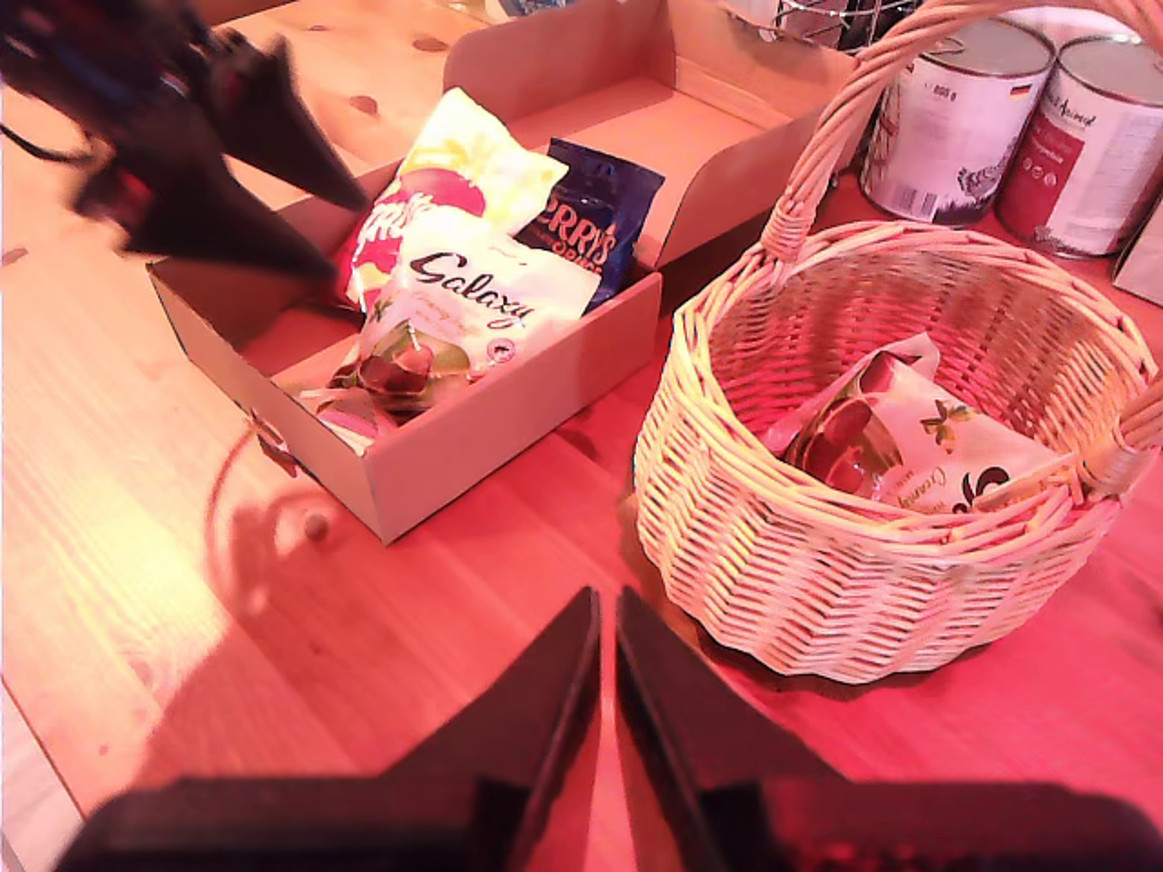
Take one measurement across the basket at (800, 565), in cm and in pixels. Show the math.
Actual size: about 18.1 cm
Edge pixels: (759, 239), (1124, 503)
Apparent size = sqrt((1124 - 759)^2 + (503 - 239)^2) = 450 px
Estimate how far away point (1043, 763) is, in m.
0.343
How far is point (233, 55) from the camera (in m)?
0.371
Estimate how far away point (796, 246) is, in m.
0.370
